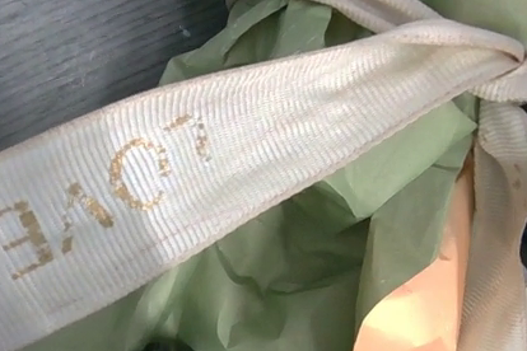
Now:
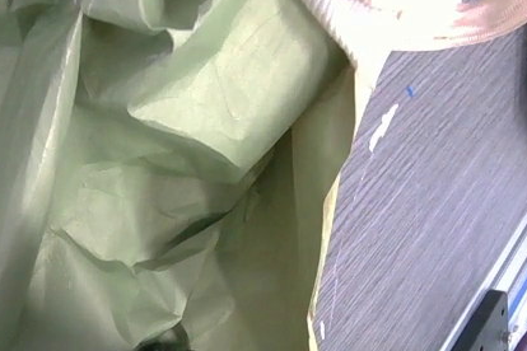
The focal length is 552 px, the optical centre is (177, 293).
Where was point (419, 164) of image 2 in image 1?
out of view
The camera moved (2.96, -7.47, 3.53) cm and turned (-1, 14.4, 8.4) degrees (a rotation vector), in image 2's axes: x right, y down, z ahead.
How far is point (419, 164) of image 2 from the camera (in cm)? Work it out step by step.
In image 1: out of view, so can't triangulate
Estimated depth: about 26.3 cm
